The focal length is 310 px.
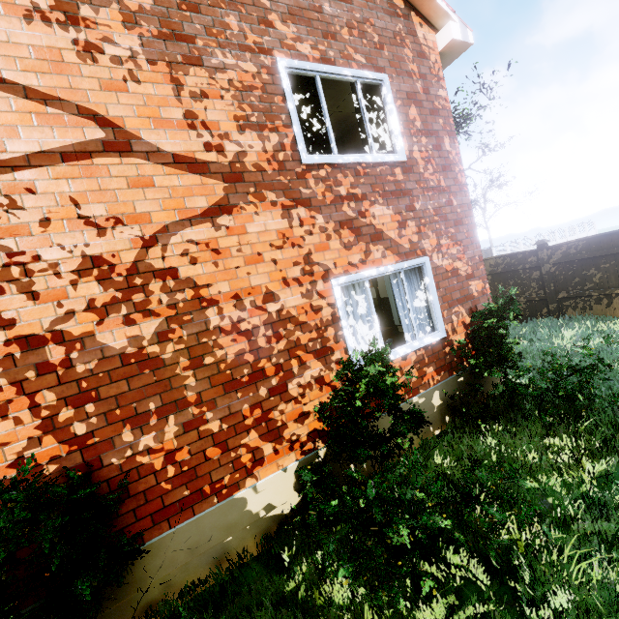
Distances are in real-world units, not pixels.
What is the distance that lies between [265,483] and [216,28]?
216 inches

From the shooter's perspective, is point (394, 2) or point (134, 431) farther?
point (394, 2)

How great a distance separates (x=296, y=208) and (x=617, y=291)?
9001 millimetres

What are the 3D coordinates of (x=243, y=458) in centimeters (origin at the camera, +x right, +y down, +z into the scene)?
(-76, 172, 357)

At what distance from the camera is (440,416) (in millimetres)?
5137

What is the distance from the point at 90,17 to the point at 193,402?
4.08 metres

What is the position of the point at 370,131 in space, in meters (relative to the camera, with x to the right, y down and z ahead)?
(1.00, -2.89, 5.02)

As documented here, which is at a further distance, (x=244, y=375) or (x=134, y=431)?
(x=244, y=375)

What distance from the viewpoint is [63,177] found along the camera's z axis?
2943 millimetres

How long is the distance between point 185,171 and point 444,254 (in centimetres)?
428

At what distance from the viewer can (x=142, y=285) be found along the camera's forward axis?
126 inches

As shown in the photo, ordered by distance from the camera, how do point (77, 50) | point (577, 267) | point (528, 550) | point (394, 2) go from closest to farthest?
point (528, 550)
point (77, 50)
point (394, 2)
point (577, 267)

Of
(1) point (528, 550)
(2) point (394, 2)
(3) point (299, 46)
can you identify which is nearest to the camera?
(1) point (528, 550)

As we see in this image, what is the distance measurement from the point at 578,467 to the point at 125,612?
4.93 m

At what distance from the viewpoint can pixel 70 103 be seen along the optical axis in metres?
3.01

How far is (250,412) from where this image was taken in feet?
12.0

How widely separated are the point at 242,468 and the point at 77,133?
388 cm

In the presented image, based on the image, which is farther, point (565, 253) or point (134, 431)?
point (565, 253)

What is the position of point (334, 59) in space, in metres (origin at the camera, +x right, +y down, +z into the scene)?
(0.36, -3.68, 4.55)

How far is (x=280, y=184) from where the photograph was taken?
4020 mm

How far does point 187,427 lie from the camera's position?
3.31m

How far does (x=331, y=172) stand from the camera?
4402mm

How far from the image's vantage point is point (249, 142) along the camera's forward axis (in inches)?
152
